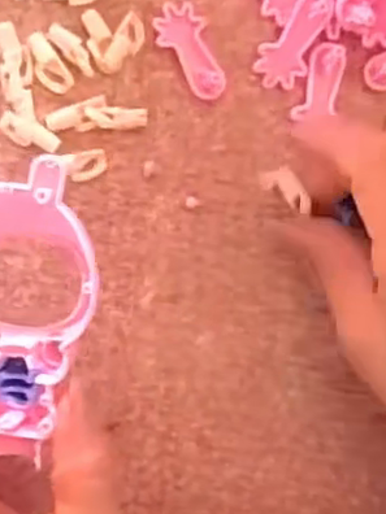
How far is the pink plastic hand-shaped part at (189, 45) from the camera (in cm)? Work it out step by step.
Opposite edges: (162, 7), (224, 91)
True size ~ 4.2 cm
Size in the image = sqrt((224 - 162)**2 + (91 - 7)**2) = 104 px
Focal length ~ 810 px
Distance = focal length * true size / size in the image = 810 * 4.2 / 104 = 32.7 cm
